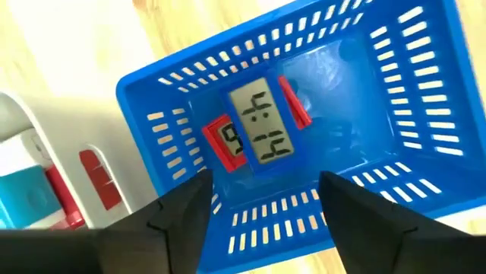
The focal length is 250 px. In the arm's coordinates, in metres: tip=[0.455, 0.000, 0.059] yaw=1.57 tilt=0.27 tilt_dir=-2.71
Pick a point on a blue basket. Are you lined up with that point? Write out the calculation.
Blue basket: pixel (370, 56)
Going straight down, the gripper lands at: (268, 163)
Offset right in the picture: about 0.063 m
Offset up in the picture: about 0.064 m
Picture right, in the arm's axes = (cos(yaw), sin(yaw)) = (cos(1.57), sin(1.57)) = (0.001, 1.000)
Picture up, in the arm's axes = (-sin(yaw), cos(yaw)) = (-1.000, 0.001)
Move = offset right * picture right + offset up * picture up = 0.063 * (0.001, 1.000) + 0.064 * (-1.000, 0.001) = (-0.064, 0.063) m
New position = tip + move = (0.455, 0.000) + (-0.064, 0.063) = (0.391, 0.063) m
Length of the move = sqrt((-0.064)^2 + 0.063^2) = 0.090 m
Lined up (within 0.02 m)? 0.090 >= 0.02, so no
